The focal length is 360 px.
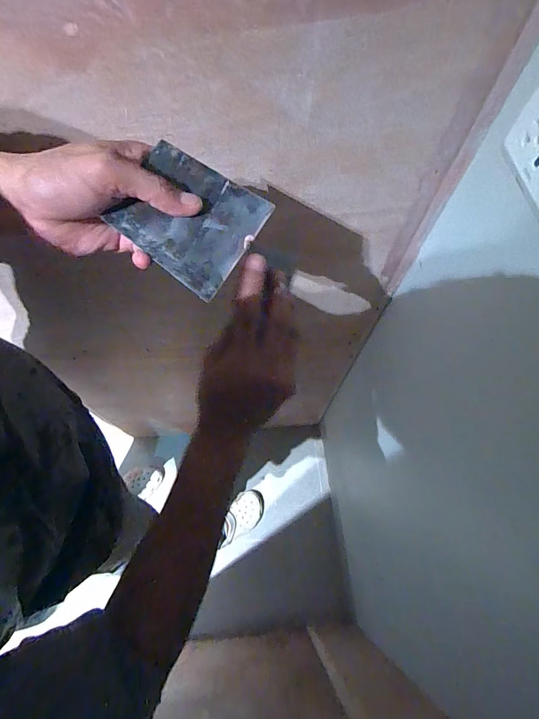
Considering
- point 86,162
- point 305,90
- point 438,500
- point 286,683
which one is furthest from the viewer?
point 438,500

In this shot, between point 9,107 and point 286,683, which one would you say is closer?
point 9,107

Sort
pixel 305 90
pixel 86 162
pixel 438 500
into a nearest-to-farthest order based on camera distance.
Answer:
pixel 86 162
pixel 305 90
pixel 438 500

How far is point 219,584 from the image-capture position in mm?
1221

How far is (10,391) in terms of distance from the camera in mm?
352

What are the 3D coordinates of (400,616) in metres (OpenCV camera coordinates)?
(0.317, 0.621, 0.873)

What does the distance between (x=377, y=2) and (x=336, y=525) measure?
127.6 centimetres

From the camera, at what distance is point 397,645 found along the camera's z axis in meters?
0.801

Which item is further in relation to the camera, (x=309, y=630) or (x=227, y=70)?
(x=309, y=630)

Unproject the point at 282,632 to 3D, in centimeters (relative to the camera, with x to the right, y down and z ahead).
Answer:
(3.7, 77.4, 102.1)

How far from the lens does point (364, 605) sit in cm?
96.3

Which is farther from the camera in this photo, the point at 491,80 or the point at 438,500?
the point at 438,500

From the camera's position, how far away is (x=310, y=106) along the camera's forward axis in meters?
0.340

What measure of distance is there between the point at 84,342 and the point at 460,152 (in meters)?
0.676

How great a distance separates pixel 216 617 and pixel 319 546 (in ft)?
1.260

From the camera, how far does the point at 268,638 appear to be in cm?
102.1

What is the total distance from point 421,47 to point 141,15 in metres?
0.227

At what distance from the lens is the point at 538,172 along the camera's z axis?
308 mm

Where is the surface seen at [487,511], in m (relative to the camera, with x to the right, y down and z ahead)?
(0.611, 0.426, 1.009)

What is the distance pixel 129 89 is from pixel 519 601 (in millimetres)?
1105

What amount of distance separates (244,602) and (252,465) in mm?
423

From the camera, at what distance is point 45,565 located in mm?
418

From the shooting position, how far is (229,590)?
1.193 metres
